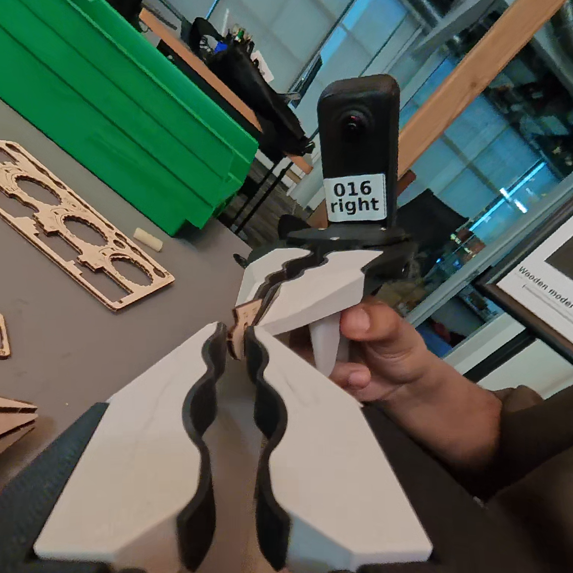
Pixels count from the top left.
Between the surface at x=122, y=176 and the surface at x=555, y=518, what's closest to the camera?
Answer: surface at x=555, y=518
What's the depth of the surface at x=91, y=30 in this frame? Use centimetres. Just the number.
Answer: 35.1
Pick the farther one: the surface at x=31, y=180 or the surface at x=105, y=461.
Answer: surface at x=31, y=180
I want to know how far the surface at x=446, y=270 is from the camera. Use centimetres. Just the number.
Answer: 509.2
